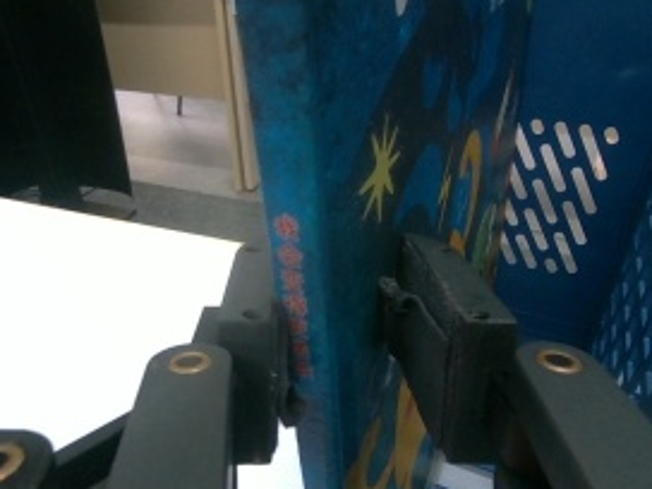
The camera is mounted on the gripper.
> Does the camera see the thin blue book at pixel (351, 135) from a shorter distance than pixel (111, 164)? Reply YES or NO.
YES.
